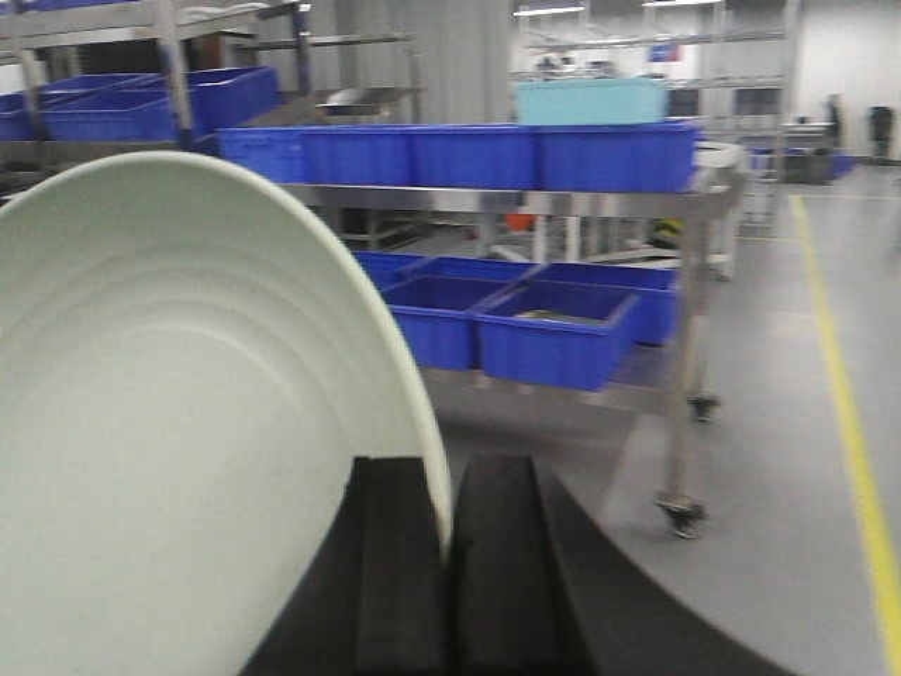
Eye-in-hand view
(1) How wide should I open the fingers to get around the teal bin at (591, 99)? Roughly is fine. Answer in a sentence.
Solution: The true width of the teal bin at (591, 99) is 4 inches.
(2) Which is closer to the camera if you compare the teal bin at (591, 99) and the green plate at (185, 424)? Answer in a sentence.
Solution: Of the green plate at (185, 424) and the teal bin at (591, 99), the one nearer the lens is the green plate.
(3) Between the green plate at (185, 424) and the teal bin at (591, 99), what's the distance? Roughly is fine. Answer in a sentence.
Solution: The green plate at (185, 424) and the teal bin at (591, 99) sit about 58 inches from each other.
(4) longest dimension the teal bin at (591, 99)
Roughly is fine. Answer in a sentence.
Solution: The maximum extent of the teal bin at (591, 99) is roughly 13 inches.
